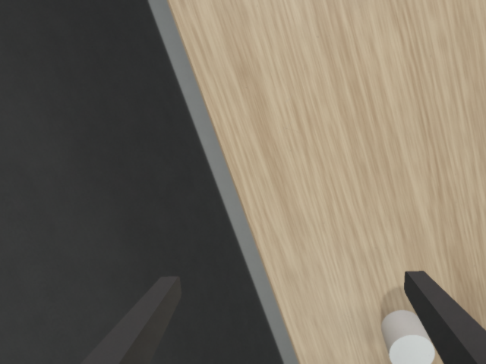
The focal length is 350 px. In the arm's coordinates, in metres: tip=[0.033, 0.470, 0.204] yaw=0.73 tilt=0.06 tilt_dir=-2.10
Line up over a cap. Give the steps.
Cap: pixel (406, 339)
Where the gripper would land: (298, 190)
Gap right in the picture ≈ 0.079 m
Gap up in the picture ≈ -0.108 m
Picture right, in the arm's axes = (cos(yaw), sin(yaw)) = (cos(0.73), sin(0.73)) = (0.745, 0.667)
Picture up, in the arm's axes = (-sin(yaw), cos(yaw)) = (-0.667, 0.745)
Move = gap right · picture right + gap up · picture up = 0.079 · (0.745, 0.667) + (-0.108) · (-0.667, 0.745) = (0.131, -0.028) m
Target = tip + move = (0.033, 0.470) + (0.131, -0.028) = (0.164, 0.442) m
Length of the move = √(0.131² + (-0.028)²) = 0.134 m
Lined up before the move (within 0.02 m)? 0.134 ≥ 0.02, so no
